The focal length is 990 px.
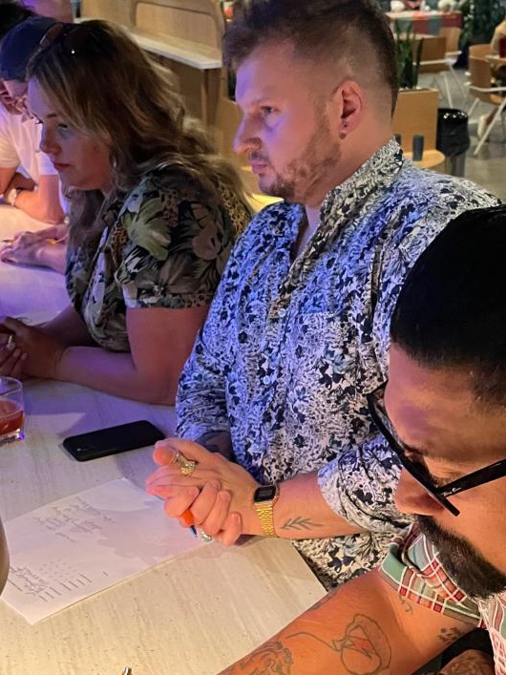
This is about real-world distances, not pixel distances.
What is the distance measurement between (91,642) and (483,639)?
1.74 feet

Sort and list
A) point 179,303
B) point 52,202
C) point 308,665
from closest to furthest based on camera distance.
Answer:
point 308,665
point 179,303
point 52,202

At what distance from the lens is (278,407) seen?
1644 millimetres

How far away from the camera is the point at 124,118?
7.22ft

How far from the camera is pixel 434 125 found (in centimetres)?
605

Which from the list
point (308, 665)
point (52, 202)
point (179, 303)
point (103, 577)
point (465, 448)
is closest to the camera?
point (465, 448)

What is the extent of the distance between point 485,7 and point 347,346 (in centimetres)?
1283

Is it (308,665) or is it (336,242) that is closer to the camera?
(308,665)

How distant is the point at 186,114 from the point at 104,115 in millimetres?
272

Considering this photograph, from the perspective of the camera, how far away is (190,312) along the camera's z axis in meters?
2.05

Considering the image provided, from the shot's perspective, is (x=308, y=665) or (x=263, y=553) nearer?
(x=308, y=665)

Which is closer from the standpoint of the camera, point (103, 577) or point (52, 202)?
point (103, 577)

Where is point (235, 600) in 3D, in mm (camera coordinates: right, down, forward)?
(-25, 367, 1378)

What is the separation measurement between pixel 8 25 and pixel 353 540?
3.11 metres

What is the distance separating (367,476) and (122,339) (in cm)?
94

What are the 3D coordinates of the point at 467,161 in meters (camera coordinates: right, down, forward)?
(1.80, -1.48, 8.46)

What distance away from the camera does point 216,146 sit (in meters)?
2.41

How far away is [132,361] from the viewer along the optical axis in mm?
2092

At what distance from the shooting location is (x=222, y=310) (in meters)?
1.80

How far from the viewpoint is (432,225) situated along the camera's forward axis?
4.87 feet

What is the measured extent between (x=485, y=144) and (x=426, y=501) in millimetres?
8691

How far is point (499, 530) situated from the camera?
2.85ft

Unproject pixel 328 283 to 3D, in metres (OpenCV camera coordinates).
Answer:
(0.12, -0.09, 1.58)
